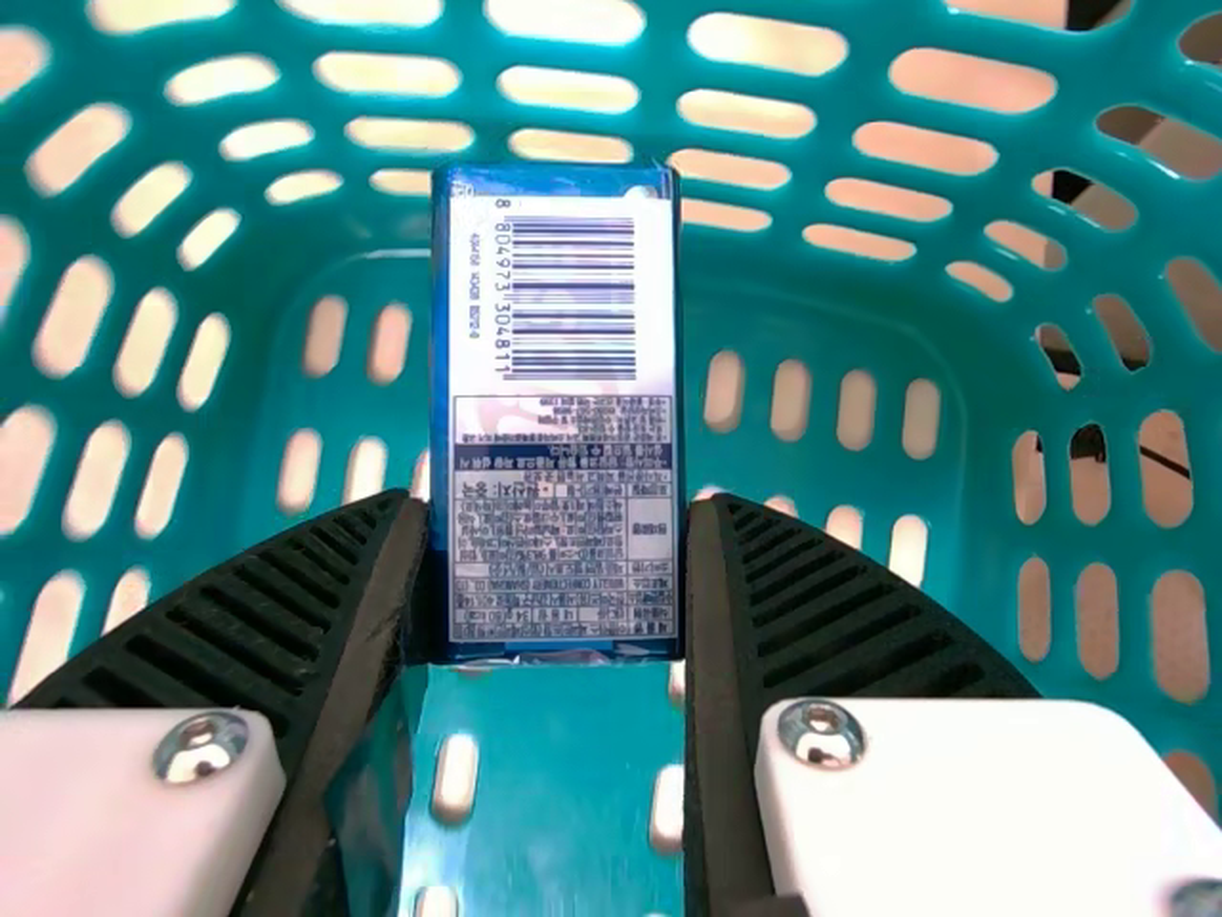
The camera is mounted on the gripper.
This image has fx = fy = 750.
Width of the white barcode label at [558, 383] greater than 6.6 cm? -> no
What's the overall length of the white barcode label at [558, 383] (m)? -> 0.069 m
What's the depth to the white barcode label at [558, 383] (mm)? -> 117 mm
